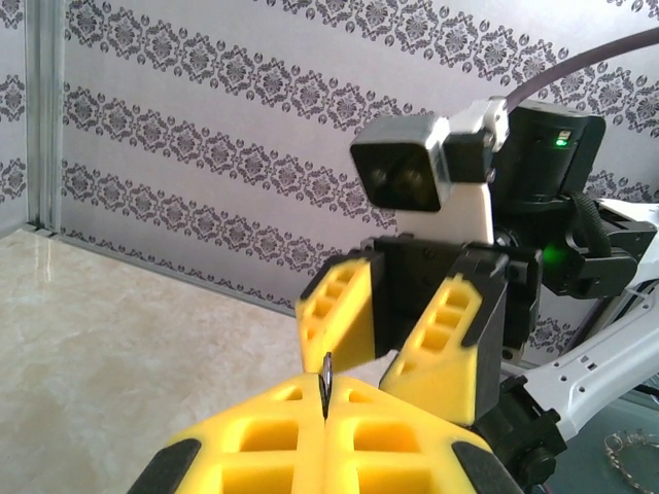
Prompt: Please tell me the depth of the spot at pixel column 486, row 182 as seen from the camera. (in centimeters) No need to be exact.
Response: Roughly 18 centimeters.

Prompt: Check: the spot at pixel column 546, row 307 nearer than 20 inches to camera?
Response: No.

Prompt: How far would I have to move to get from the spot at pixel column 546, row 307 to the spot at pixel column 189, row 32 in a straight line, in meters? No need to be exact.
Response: Roughly 0.75 meters.

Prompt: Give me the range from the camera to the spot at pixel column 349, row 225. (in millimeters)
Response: Roughly 705 millimeters.

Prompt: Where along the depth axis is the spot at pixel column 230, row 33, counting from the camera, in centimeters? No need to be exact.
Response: Roughly 60 centimeters.

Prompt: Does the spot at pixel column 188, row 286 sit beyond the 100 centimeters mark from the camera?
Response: No.

